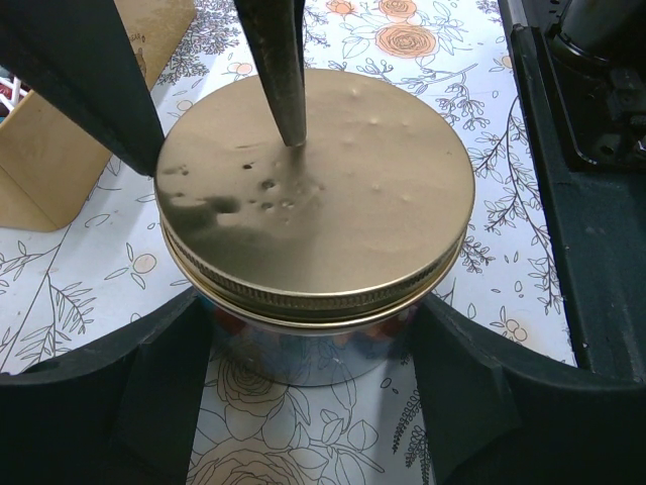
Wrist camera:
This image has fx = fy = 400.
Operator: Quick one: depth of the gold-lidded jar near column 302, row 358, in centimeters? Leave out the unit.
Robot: 10.8
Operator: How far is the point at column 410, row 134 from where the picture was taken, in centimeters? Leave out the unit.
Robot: 10.6
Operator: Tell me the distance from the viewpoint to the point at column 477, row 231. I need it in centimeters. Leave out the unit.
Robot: 17.2
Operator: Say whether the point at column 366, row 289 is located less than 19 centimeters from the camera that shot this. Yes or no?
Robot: yes
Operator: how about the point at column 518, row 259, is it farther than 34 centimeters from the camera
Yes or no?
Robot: no
